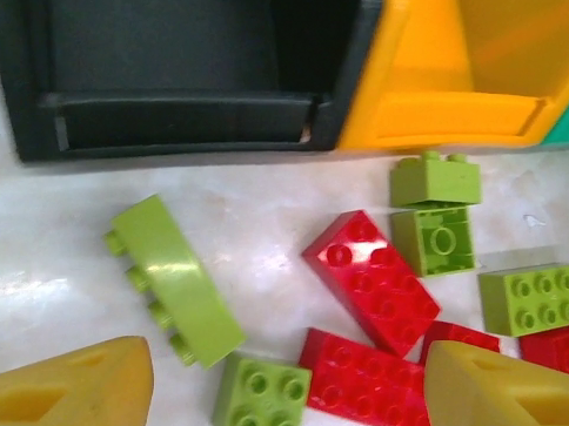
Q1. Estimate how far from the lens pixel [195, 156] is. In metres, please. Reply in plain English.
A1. Pixel [195, 156] lies at roughly 0.205 metres from the camera.

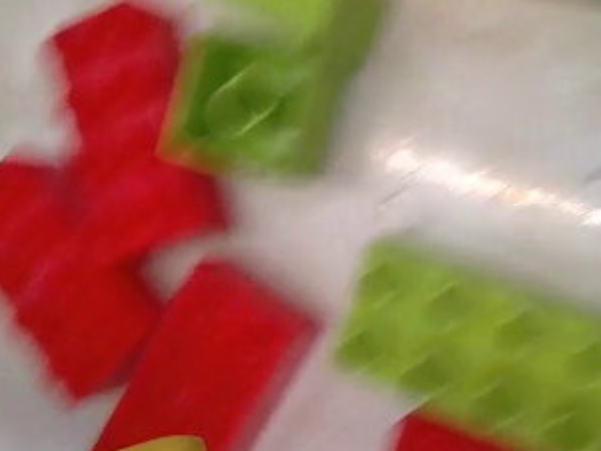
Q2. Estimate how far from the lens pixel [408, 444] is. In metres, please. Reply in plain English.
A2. Pixel [408, 444] lies at roughly 0.173 metres from the camera.

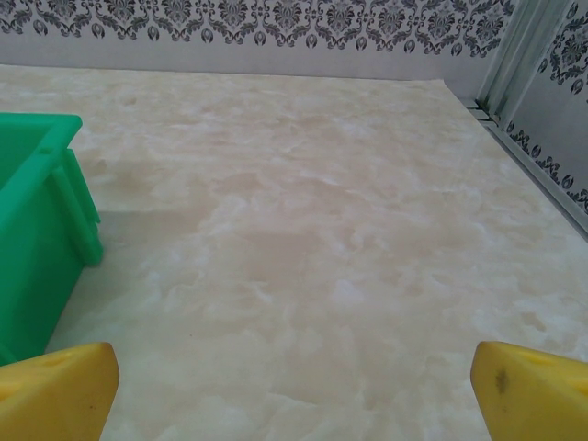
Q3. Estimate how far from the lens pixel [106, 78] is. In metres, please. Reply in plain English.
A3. Pixel [106, 78] lies at roughly 0.404 metres from the camera.

